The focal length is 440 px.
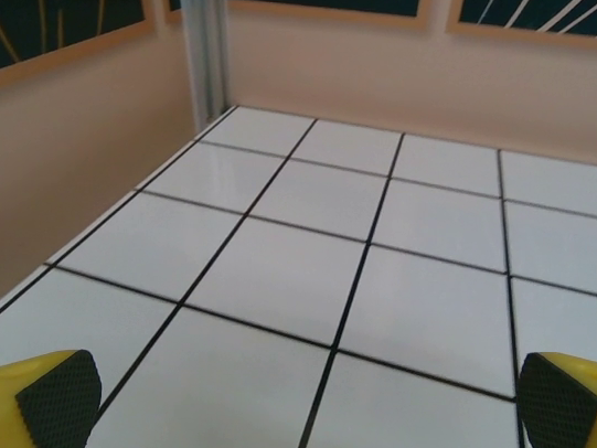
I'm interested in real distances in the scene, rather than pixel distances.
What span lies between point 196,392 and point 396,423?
0.10m

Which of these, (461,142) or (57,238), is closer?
(57,238)

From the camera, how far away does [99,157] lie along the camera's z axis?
1.275ft

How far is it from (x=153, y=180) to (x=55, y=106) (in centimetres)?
9.6

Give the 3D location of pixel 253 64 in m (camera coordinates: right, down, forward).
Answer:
(-0.056, -0.197, 0.534)

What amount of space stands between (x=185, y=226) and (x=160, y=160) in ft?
0.55

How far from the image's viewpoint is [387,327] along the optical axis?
0.873 ft

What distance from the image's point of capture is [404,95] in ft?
1.62

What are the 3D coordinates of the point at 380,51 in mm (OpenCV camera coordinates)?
(90, -191, 476)

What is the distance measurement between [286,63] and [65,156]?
0.911 feet

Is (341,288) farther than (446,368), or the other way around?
(341,288)

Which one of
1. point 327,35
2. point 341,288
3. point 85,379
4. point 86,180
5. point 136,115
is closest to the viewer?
point 85,379

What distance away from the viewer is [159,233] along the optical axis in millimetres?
333

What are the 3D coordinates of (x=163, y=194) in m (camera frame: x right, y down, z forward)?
(-0.115, -0.025, 0.375)

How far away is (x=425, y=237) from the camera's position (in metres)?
0.34

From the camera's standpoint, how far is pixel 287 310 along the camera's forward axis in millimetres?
275

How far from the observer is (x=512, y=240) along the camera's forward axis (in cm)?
33.6

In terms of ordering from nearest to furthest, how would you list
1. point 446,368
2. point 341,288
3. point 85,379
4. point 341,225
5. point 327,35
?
point 85,379, point 446,368, point 341,288, point 341,225, point 327,35

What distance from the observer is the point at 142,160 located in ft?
1.47

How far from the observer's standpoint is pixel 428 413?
0.22m

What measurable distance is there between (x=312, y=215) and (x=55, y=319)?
194 millimetres

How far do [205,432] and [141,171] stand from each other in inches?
12.09

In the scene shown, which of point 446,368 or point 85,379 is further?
point 446,368
